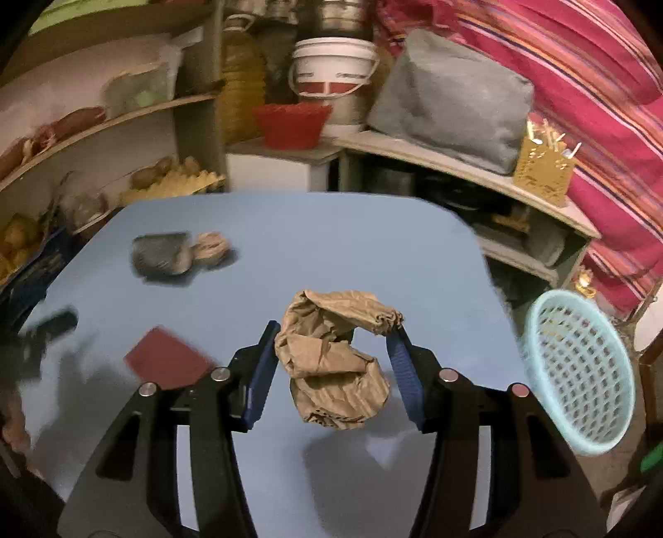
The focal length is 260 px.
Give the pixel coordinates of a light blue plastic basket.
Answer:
[580, 373]

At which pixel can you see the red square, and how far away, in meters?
(166, 360), 0.189 meters

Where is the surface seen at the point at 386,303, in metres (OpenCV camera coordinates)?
(0.061, 0.044, 0.275)

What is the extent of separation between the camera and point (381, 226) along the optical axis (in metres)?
0.398

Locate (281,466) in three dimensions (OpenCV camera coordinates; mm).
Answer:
(-36, 149, 141)

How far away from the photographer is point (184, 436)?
0.482ft

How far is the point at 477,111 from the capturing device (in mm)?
491

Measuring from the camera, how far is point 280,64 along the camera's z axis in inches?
30.74

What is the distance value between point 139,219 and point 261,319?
1.271 ft

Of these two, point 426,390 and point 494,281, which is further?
point 494,281

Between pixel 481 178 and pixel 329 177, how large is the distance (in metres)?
0.429

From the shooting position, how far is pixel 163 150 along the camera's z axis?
71.2 centimetres

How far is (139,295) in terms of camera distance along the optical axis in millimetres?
262

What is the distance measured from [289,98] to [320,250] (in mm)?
822

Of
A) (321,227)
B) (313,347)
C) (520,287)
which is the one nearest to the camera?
(313,347)

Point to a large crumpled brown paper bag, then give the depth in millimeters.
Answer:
[332,363], 93 millimeters

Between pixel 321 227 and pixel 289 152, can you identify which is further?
pixel 289 152

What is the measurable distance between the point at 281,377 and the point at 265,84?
0.951m

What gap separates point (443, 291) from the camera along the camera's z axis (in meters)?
0.290

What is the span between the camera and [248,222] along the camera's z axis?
1.294ft

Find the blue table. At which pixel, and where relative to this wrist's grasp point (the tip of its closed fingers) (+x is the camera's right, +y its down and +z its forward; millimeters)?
[353,231], offset (32, -84, 254)
